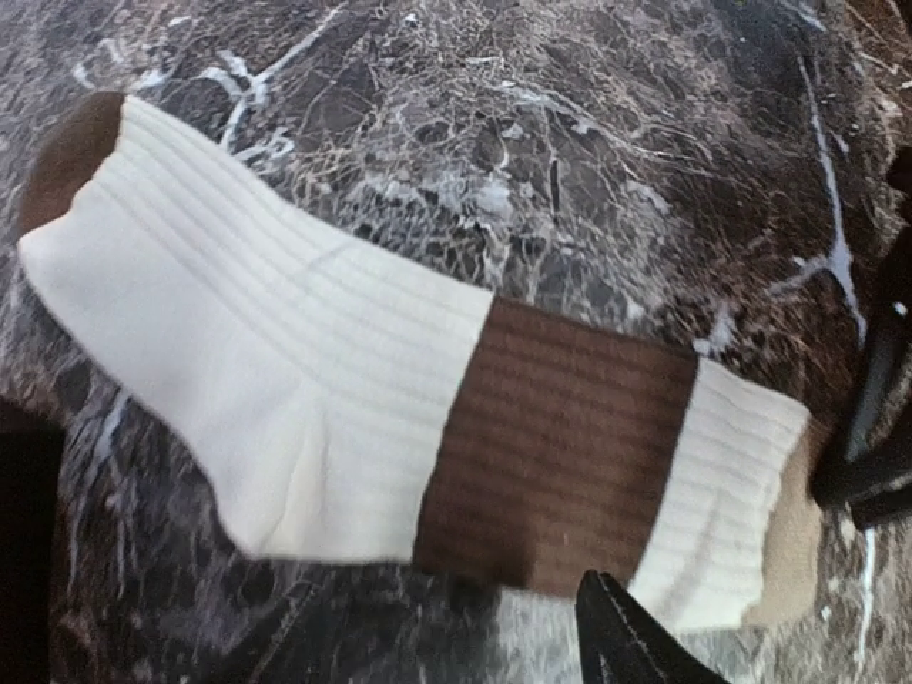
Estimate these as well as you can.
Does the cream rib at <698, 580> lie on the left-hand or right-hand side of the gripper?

right

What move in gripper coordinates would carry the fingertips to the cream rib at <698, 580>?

right by 7.4 centimetres, down by 2.7 centimetres and forward by 2.0 centimetres

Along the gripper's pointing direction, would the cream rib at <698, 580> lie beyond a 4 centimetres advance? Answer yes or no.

no

